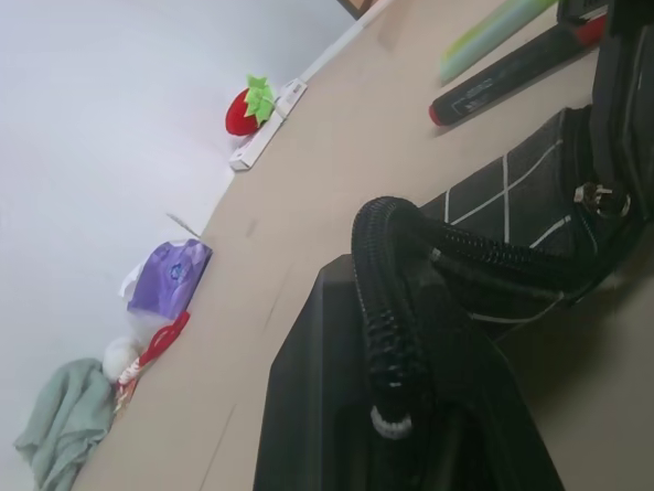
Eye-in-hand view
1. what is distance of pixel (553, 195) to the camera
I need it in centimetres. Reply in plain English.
From the lens, pixel (553, 195) is about 12.7 centimetres away.
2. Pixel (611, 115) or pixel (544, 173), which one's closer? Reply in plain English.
Of the two, pixel (544, 173) and pixel (611, 115), the one nearest the camera is pixel (611, 115).
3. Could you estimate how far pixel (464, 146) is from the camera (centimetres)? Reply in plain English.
From the viewpoint of this photo, pixel (464, 146) is 24.9 centimetres away.
